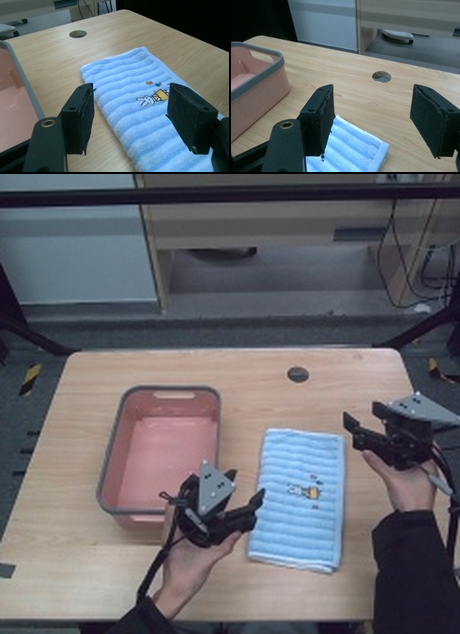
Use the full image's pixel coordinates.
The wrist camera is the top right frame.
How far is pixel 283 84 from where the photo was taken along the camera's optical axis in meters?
0.346

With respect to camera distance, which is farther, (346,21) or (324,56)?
(346,21)

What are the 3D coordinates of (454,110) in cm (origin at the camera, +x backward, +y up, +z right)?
(-6.4, -1.1, 4.8)

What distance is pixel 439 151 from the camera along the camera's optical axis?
2.70 inches

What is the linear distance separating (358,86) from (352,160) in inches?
7.21

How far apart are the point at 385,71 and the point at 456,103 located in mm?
181

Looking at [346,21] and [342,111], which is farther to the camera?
[346,21]

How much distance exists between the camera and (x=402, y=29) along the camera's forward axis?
126.5 cm

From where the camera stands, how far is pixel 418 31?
1.212m

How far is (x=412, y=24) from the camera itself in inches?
47.50

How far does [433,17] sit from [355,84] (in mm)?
1087

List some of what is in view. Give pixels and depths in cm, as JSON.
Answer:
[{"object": "bin", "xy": [243, 89], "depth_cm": 26.6}]

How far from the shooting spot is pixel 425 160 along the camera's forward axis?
22.7 cm

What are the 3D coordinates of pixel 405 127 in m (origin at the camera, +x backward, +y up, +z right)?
(-0.275, -0.075, 0.110)

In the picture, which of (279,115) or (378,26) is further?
(378,26)

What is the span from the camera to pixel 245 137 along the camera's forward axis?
0.954ft

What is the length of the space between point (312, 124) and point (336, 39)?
1.599 metres

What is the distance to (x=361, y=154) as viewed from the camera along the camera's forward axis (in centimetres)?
23.1
